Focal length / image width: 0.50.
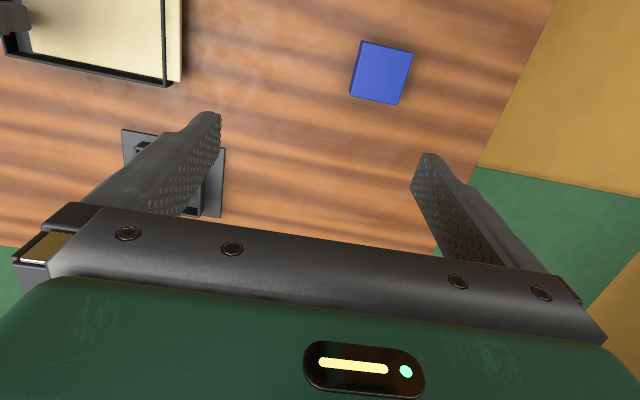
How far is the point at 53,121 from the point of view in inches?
17.34

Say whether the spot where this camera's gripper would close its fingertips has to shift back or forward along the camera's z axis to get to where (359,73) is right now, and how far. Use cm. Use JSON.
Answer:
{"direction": "forward", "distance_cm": 20.6}

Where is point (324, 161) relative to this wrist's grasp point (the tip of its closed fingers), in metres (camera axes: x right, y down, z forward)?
(0.006, -0.030, 0.291)

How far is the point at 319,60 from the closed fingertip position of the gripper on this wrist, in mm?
266

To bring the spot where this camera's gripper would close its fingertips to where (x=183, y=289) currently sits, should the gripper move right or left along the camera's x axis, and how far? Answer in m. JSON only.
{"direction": "left", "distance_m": 0.026}

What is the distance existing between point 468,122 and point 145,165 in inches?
17.20

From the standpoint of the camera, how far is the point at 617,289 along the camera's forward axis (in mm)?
1628

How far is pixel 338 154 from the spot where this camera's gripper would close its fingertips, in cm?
28.9

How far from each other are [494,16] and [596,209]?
4.540 ft

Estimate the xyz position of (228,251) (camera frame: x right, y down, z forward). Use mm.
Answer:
(-19, 11, 67)

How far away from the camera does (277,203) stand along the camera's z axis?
510mm

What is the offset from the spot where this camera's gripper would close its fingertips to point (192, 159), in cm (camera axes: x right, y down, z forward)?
(-5.2, 1.0, -5.2)

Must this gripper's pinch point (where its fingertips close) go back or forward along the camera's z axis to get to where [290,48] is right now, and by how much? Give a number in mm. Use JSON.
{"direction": "forward", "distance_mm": 214}

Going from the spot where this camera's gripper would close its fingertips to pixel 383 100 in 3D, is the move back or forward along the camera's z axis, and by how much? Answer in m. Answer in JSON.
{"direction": "forward", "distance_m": 0.223}

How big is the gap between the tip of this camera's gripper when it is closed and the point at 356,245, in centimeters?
11.2

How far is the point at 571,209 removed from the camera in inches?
53.60

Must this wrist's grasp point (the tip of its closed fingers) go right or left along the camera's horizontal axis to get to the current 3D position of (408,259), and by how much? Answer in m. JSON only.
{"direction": "right", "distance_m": 0.020}

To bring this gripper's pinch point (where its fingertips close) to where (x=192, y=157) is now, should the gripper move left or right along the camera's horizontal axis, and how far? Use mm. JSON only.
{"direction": "left", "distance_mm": 52}

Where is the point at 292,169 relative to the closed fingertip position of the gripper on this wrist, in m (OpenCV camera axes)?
(-0.041, -0.019, 0.297)

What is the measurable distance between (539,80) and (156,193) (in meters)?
1.349
